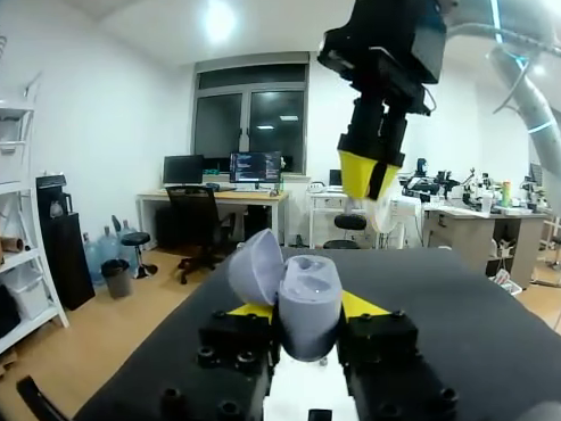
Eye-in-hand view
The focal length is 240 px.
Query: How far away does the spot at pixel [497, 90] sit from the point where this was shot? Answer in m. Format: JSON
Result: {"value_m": 1.90}
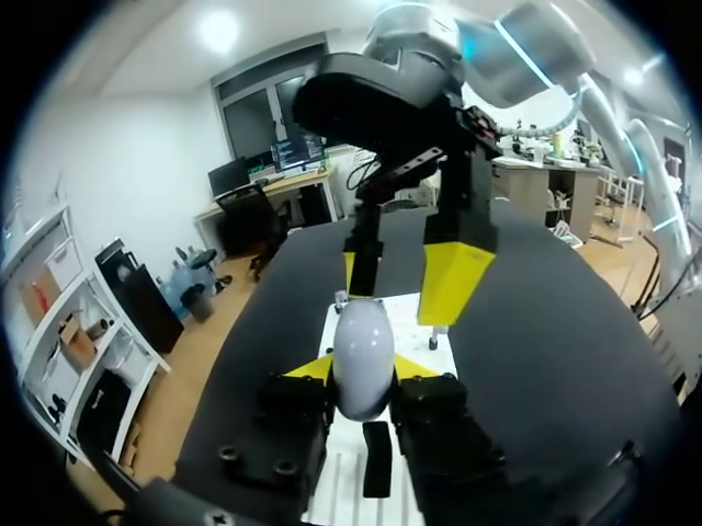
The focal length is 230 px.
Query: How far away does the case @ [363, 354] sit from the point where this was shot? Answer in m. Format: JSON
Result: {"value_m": 0.07}
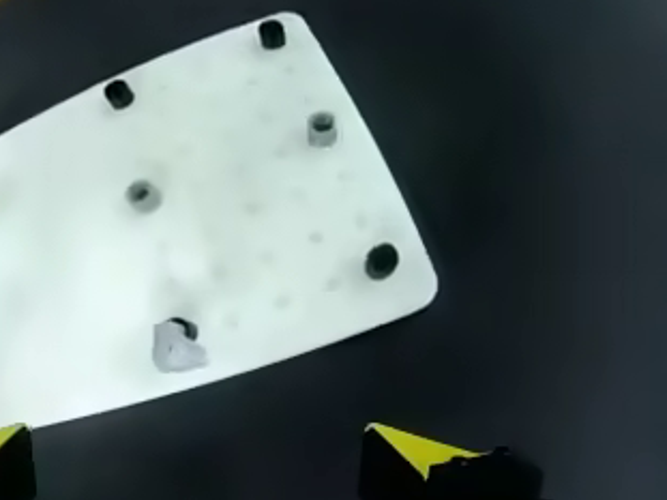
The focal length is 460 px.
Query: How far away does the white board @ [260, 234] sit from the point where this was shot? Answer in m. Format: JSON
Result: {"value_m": 0.18}
